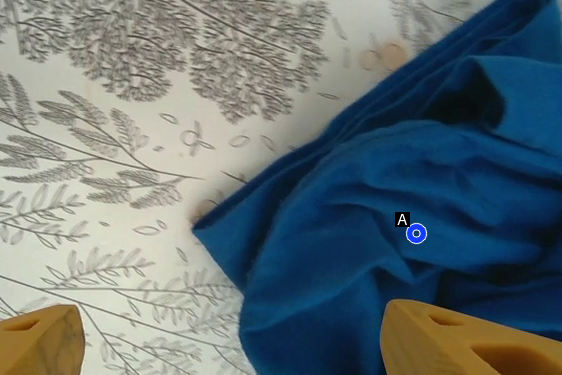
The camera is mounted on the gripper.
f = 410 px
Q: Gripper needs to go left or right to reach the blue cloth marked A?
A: Right.
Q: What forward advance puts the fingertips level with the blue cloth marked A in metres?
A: About 0.072 m.
